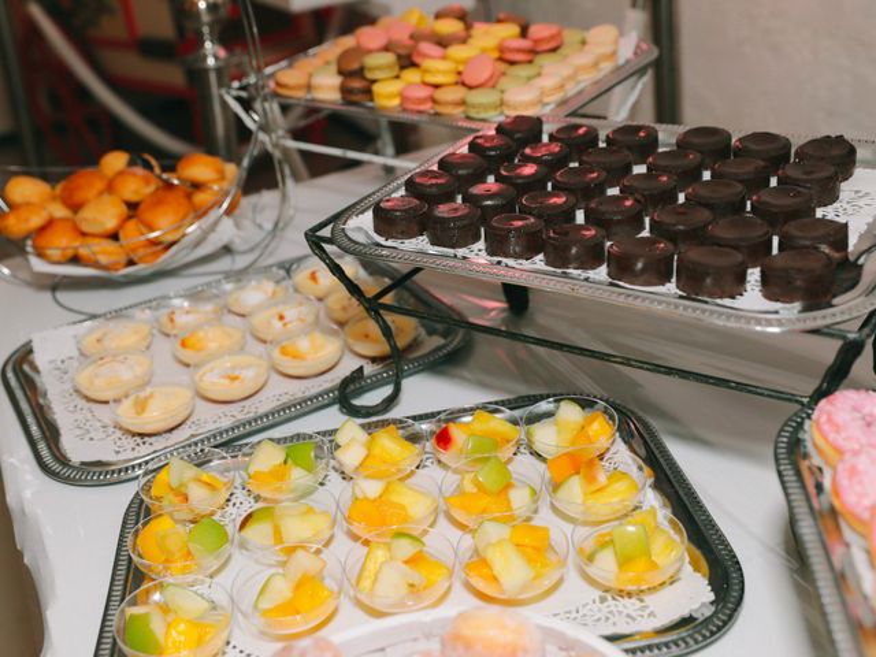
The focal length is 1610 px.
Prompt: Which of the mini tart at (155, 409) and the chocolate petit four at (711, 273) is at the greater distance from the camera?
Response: The mini tart is further away.

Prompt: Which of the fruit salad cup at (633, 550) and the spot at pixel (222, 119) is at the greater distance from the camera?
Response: The spot at pixel (222, 119) is further away.

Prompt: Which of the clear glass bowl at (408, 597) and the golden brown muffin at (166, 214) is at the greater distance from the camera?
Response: The golden brown muffin is further away.

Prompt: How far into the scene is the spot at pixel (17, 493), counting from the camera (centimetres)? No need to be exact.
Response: It's about 127 centimetres away.

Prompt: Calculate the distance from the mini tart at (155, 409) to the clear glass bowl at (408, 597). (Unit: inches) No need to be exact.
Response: Approximately 14 inches.

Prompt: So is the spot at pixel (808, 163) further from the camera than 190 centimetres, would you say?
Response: no

